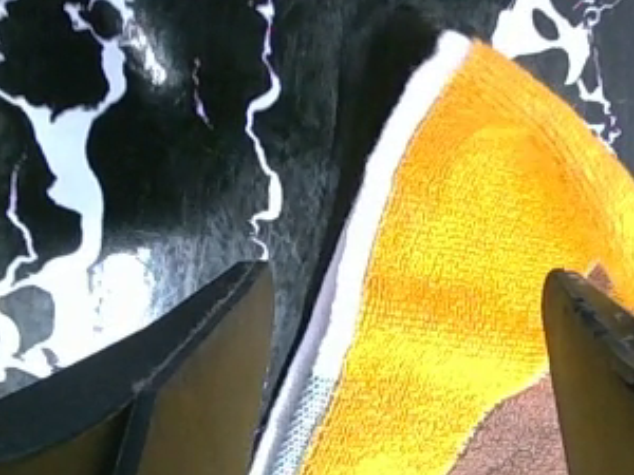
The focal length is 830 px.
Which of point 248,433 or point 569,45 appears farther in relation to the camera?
point 569,45

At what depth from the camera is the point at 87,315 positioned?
17.0 cm

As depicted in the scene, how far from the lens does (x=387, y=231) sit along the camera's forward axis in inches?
6.92

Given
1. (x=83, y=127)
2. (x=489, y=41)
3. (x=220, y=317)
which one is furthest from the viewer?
(x=489, y=41)

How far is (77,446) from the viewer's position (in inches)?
2.79

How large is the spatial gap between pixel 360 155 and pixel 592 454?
85mm

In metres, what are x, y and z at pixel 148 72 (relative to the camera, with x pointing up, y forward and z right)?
(0.030, 0.154, -0.031)

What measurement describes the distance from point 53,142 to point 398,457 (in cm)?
10.8

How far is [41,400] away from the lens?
0.288ft

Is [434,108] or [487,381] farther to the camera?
[487,381]

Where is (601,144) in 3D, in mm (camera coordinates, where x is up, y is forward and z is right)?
(23, 195, 70)

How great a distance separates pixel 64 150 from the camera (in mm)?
155

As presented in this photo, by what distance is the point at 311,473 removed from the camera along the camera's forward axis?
0.195m

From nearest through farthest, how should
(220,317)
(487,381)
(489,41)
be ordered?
(220,317) < (489,41) < (487,381)

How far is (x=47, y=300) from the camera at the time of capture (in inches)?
6.52

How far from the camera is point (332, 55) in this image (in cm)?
16.5

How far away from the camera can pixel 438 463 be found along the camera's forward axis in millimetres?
208

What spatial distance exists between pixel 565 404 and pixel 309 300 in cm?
7.0

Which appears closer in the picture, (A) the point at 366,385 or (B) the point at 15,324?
(B) the point at 15,324

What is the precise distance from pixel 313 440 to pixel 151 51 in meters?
0.093

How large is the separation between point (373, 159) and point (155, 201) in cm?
4.4

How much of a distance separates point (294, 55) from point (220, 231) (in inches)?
1.53

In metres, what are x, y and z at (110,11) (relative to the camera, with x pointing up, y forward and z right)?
(0.040, 0.148, -0.036)
